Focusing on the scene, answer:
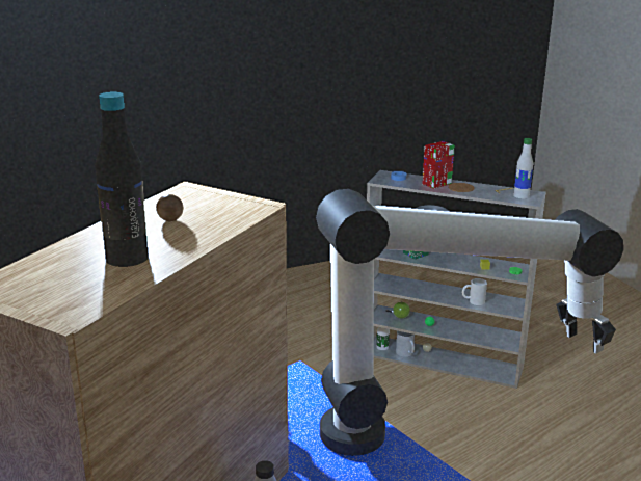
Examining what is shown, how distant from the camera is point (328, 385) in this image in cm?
158.8

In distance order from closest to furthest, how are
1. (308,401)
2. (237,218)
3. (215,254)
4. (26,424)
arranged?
(26,424) → (215,254) → (237,218) → (308,401)

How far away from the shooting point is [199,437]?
123.7 centimetres

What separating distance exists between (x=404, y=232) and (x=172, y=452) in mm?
554

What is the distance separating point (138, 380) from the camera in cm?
107.2

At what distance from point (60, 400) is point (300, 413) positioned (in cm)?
78.6

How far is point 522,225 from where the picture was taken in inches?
60.32

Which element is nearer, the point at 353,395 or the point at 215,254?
the point at 215,254

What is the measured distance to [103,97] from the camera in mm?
1031

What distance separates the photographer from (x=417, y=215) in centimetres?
146.1

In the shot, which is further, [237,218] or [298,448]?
[298,448]

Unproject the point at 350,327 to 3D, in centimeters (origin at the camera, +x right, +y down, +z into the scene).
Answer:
(5.5, 16.1, 149.3)

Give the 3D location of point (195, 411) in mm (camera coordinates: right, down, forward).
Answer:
(-186, 256, 1212)

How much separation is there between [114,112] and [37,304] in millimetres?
261

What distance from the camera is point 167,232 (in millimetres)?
1219

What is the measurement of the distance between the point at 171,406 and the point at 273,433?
0.345 m

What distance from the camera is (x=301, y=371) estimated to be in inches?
72.98
